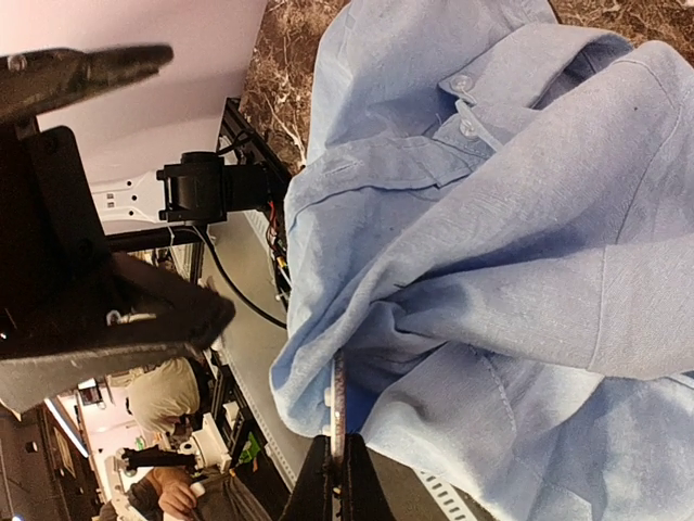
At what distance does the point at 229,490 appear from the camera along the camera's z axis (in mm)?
865

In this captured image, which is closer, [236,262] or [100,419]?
[236,262]

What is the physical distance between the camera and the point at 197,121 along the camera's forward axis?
59.3 centimetres

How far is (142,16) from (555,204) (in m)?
0.564

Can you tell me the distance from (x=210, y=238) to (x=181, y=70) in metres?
0.343

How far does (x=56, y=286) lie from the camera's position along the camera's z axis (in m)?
0.102

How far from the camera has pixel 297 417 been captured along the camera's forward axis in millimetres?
104

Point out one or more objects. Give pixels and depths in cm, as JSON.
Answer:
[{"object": "brooch", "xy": [337, 401], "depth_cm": 9.1}, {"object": "shirt", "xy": [519, 217], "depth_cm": 9.6}]

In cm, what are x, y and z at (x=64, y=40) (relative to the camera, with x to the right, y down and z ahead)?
(-38.2, -30.9, 35.9)

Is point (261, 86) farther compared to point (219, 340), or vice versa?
point (219, 340)

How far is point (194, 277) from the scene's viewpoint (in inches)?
34.51

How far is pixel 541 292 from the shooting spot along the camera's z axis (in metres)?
0.094

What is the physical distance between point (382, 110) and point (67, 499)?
14.826 feet

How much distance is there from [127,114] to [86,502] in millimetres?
4227

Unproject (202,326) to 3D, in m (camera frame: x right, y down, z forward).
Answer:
(-0.028, 0.013, 0.072)

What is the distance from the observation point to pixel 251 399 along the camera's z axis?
0.701 meters

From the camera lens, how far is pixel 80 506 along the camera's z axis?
2.651 metres

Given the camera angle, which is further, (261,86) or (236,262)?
(236,262)
